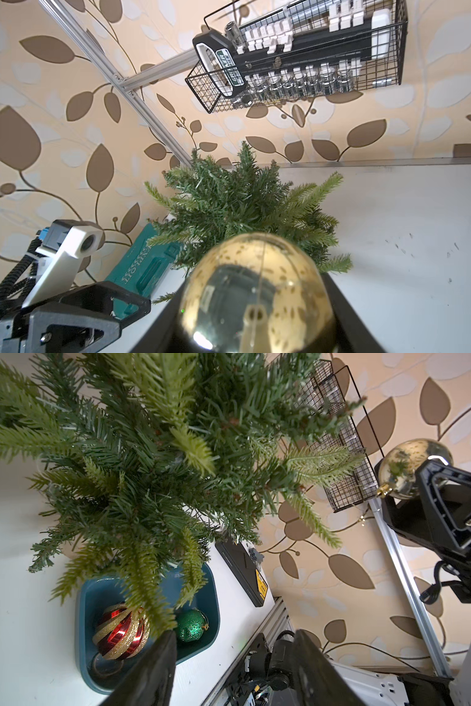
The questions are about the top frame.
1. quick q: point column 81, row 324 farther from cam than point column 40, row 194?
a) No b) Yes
a
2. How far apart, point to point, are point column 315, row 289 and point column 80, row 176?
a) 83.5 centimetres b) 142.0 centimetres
a
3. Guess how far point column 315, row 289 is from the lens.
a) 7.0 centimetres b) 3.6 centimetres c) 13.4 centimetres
a
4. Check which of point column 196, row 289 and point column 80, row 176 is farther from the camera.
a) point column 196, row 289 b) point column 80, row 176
b
